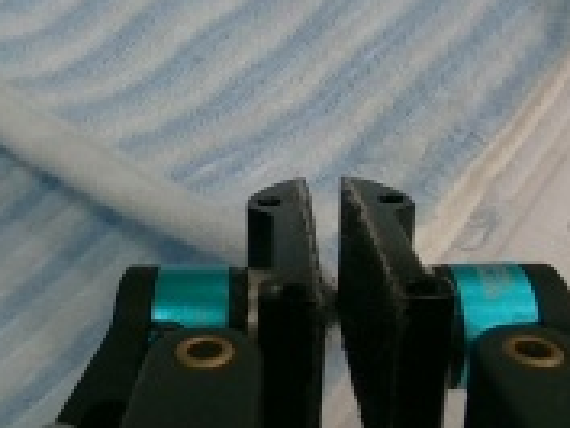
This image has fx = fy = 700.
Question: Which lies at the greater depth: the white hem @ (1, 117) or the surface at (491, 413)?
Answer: white hem @ (1, 117)

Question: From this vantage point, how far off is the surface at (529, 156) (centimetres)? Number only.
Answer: 17.9

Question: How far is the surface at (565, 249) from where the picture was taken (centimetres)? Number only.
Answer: 16.3

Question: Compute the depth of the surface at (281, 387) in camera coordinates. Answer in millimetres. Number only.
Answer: 78

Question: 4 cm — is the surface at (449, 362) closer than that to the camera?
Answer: no

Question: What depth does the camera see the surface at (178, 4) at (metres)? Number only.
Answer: 0.208

